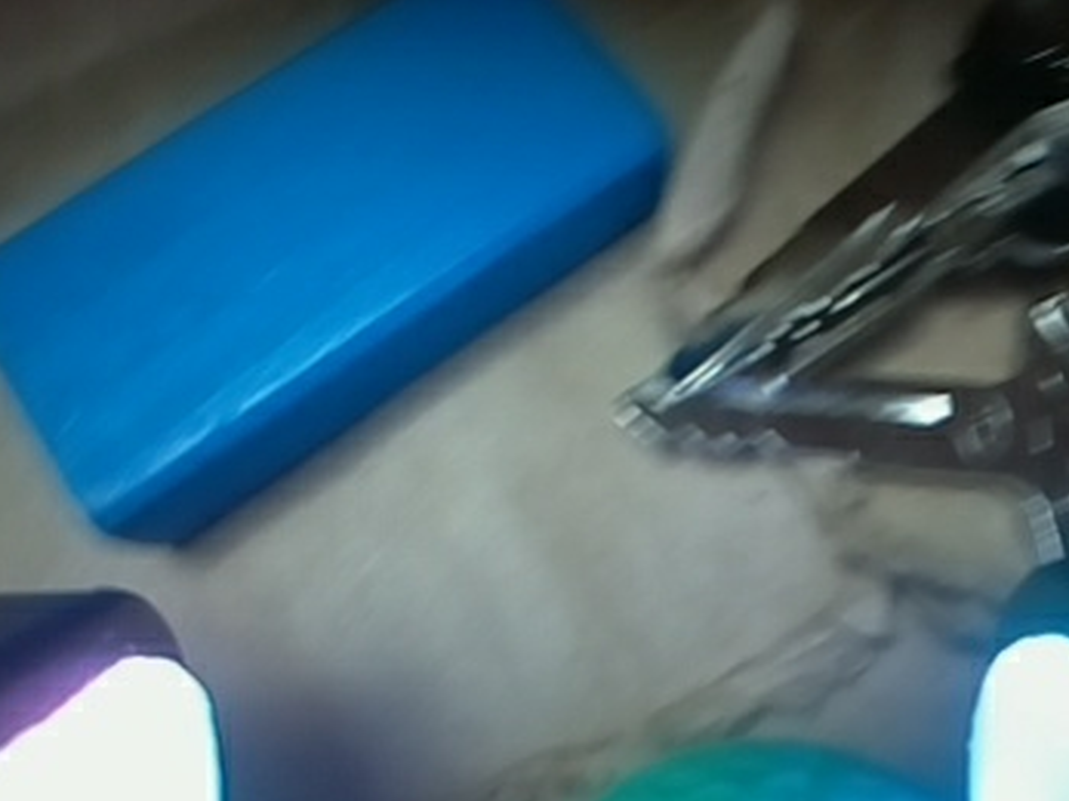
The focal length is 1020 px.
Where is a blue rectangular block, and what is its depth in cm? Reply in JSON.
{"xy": [220, 306], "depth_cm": 8.8}
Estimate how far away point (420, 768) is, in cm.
8.6
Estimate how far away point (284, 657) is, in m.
0.090
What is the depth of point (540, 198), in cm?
9.2
